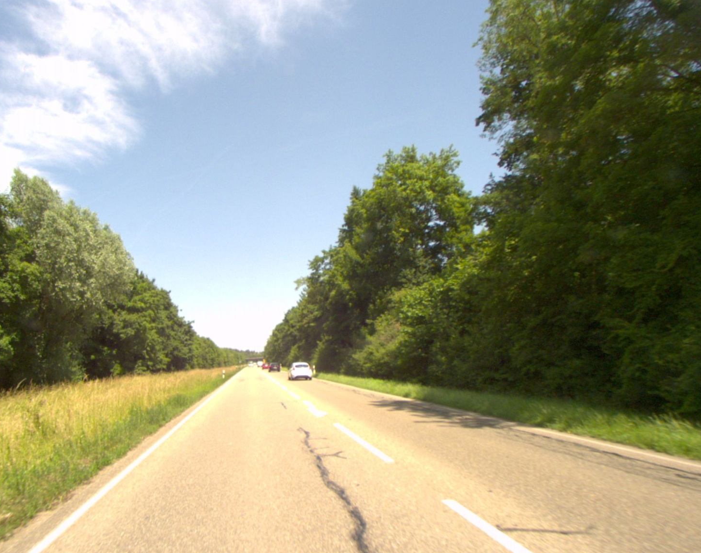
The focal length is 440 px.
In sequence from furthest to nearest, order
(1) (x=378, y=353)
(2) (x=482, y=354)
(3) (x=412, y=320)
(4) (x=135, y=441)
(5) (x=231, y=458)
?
(1) (x=378, y=353) → (3) (x=412, y=320) → (2) (x=482, y=354) → (4) (x=135, y=441) → (5) (x=231, y=458)

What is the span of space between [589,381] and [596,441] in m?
7.45

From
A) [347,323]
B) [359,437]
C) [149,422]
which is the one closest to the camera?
[359,437]

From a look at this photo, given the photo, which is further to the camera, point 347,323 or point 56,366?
point 347,323

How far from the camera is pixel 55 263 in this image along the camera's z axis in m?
26.1

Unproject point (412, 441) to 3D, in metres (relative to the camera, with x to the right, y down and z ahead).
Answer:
(1.18, 3.22, 8.62)

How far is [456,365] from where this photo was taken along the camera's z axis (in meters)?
20.7

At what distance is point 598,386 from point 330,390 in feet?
39.2

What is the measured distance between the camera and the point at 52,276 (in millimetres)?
25467

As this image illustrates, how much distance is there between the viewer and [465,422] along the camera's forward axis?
446 inches

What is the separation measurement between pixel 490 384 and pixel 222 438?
1240cm

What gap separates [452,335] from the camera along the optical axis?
23.9 metres

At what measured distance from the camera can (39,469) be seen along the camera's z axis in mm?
5709

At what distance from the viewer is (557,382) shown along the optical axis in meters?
15.7

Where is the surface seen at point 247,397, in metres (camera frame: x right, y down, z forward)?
(-4.65, 5.42, 18.95)

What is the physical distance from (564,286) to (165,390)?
15975 millimetres

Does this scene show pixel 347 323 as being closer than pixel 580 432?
No

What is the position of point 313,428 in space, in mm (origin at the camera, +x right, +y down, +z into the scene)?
(-886, 3619, 10162)

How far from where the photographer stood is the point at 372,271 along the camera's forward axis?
37997 millimetres

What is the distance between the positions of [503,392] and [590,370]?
323cm

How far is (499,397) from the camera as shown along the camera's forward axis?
15635 mm

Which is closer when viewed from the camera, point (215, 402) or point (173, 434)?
point (173, 434)

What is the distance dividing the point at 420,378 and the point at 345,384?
15.7ft
